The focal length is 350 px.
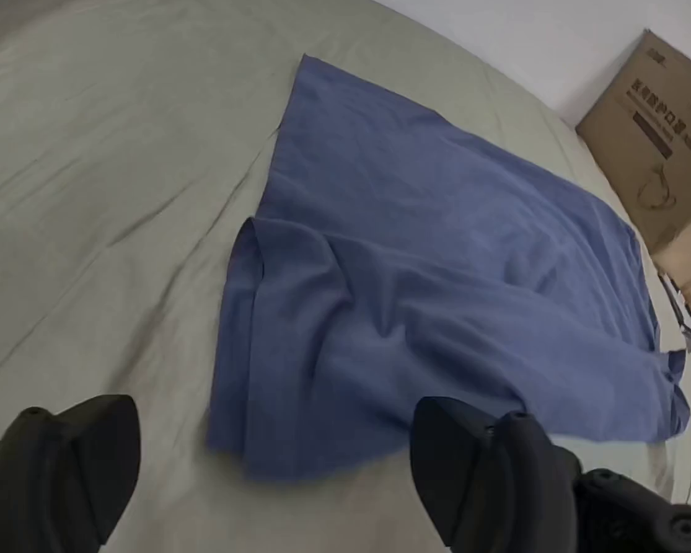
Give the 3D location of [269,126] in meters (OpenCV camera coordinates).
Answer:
(-0.058, -0.120, 0.260)

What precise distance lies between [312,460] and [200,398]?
57mm

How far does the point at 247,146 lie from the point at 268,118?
47 millimetres

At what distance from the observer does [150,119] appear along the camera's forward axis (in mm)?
210

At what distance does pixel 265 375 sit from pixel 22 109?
10.19 inches

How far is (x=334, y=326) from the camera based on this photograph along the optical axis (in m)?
0.19

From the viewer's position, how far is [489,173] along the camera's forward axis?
0.39 m

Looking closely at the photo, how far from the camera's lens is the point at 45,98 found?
0.575 feet

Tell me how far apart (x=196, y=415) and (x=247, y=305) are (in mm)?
60

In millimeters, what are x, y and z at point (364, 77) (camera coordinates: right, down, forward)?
(32, -247, 397)

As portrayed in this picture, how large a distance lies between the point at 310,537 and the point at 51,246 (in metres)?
0.19

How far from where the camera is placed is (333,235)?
0.731 ft

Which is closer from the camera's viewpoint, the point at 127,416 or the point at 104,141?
the point at 127,416

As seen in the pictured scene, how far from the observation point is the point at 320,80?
13.35 inches

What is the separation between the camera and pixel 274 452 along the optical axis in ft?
0.46

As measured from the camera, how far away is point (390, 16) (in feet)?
2.34

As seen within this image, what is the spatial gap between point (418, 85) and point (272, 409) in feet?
1.57

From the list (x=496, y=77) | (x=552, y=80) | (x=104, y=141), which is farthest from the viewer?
(x=552, y=80)

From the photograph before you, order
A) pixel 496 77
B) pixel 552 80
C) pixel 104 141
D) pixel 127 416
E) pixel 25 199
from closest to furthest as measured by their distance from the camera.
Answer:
pixel 127 416
pixel 25 199
pixel 104 141
pixel 496 77
pixel 552 80

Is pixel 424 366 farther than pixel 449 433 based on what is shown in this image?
Yes

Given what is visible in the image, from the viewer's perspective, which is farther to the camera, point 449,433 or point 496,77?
point 496,77

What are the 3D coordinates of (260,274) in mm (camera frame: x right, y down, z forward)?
(-45, -1, 185)

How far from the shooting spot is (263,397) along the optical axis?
15.1cm
